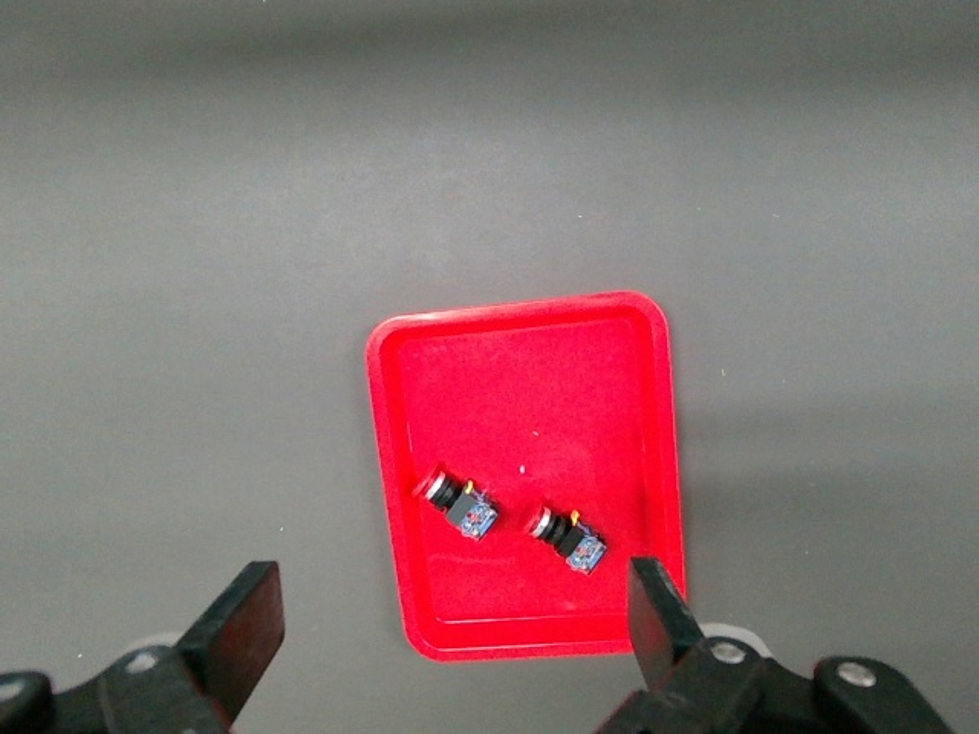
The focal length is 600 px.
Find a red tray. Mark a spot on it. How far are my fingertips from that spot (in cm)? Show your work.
Where the fingertips would meet: at (457, 597), depth ≈ 16.4 cm
Red tray: at (539, 398), depth ≈ 55.0 cm
Forward = object depth - fingertip depth = 55.0 - 16.4 = 38.6 cm
Right of the fingertips ≈ 5.2 cm
Down from the fingertips ≈ -3.9 cm
Total distance = sqrt(forward^2 + right^2 + down^2) = sqrt(38.6^2 + 5.2^2 + (-3.9)^2) = 39.1 cm
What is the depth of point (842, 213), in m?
0.504
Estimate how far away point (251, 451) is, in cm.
58.5
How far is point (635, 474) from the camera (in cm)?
55.2
